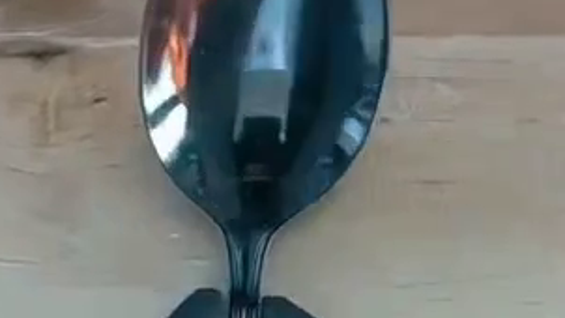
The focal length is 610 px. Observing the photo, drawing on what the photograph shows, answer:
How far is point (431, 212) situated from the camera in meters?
0.106

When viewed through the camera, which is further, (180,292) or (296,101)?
(180,292)

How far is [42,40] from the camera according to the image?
89mm

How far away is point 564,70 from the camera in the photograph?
10.0cm

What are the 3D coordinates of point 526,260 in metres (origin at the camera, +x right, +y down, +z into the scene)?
(0.041, 0.018, 0.111)

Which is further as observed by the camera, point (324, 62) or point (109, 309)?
point (109, 309)

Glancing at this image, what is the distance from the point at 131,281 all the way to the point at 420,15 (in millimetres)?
63

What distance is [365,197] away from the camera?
10.4 centimetres

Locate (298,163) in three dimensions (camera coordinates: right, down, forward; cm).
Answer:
(0.2, 0.1, 8.9)

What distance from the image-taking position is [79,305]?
105 millimetres

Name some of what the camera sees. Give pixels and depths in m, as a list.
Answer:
- spoon (262,53): 0.084 m

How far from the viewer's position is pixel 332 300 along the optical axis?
0.110 metres

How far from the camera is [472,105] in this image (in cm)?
10.0

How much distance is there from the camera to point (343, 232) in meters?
0.105

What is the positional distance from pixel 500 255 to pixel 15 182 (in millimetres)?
83

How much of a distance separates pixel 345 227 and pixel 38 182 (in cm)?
5.2

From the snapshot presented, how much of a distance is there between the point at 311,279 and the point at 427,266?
2.0 centimetres

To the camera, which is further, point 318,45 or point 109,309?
point 109,309
